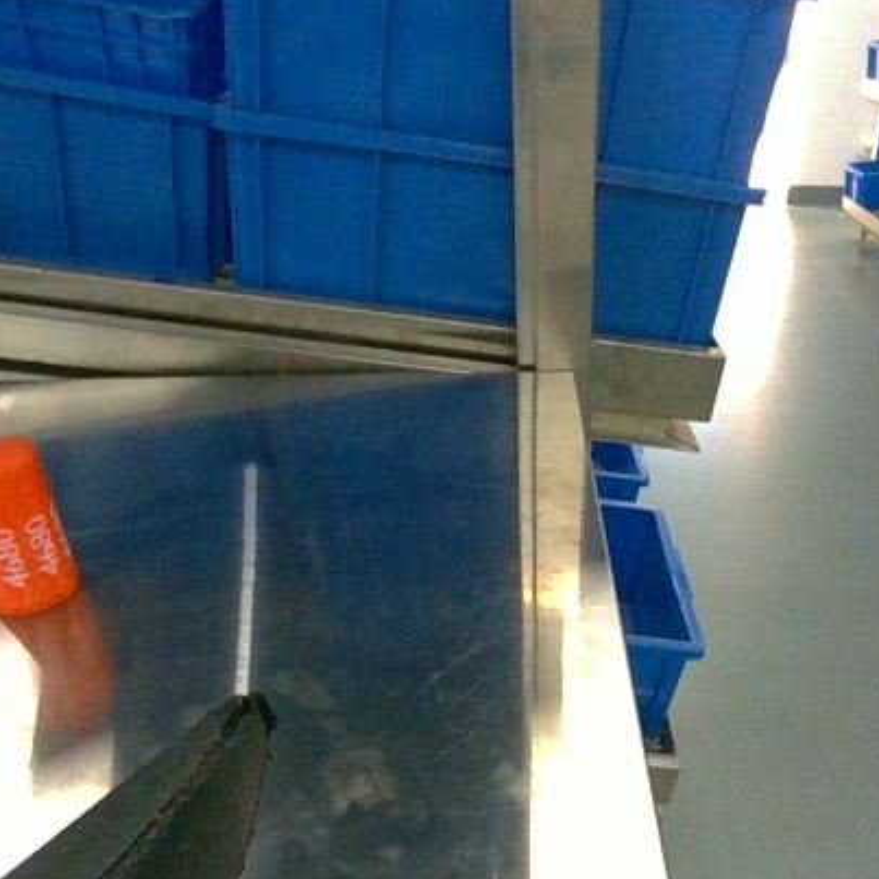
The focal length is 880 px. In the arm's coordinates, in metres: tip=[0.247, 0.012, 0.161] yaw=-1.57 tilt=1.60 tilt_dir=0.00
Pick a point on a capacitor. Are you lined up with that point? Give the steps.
Capacitor: pixel (9, 528)
Spot straight below the gripper: below the image
Offset right in the image ≈ -0.276 m
Offset up in the image ≈ 0.301 m
Image right, in the arm's axes = (cos(yaw), sin(yaw)) = (cos(-1.57), sin(-1.57)) = (0.001, -1.000)
Image up, in the arm's axes = (-sin(yaw), cos(yaw)) = (1.000, 0.001)
Move = offset right * image right + offset up * image up = -0.276 * (0.001, -1.000) + 0.301 * (1.000, 0.001) = (0.301, 0.276) m
Target = tip + move = (0.247, 0.012) + (0.301, 0.276) = (0.548, 0.288) m
Distance to move = sqrt(0.301^2 + 0.276^2) = 0.408 m
Lined up (within 0.02 m)? 0.408 >= 0.02, so no
